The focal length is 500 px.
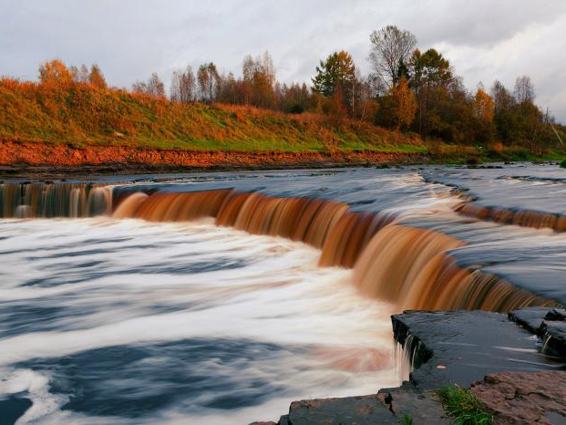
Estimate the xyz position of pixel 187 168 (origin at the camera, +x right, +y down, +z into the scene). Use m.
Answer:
(-5.72, -2.64, 29.83)

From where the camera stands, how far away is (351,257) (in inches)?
322

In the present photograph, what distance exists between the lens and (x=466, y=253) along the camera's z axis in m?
5.67

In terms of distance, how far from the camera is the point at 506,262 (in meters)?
5.17

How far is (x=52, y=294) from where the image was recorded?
23.7 feet

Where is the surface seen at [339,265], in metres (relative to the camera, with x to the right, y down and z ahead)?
(0.93, 0.88, 8.27)

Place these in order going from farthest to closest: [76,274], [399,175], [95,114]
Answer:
[95,114], [399,175], [76,274]

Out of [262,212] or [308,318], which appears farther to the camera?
[262,212]

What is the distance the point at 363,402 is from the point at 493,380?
0.64m

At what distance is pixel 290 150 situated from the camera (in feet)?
123

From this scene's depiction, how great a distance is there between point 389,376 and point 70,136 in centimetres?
3003

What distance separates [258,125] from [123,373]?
39065 mm

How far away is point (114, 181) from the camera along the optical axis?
68.2 ft

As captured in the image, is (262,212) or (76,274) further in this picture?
(262,212)

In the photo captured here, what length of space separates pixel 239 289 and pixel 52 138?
25.9 meters

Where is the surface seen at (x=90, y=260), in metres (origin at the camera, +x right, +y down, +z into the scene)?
(-3.75, 0.93, 9.70)

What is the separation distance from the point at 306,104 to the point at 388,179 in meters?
45.0

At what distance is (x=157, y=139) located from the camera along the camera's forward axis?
33.9 metres

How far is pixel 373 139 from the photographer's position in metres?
45.9

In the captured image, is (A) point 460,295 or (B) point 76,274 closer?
(A) point 460,295

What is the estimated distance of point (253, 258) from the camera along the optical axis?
368 inches

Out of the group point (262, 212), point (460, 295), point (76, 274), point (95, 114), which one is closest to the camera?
point (460, 295)

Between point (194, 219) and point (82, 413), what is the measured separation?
33.8ft
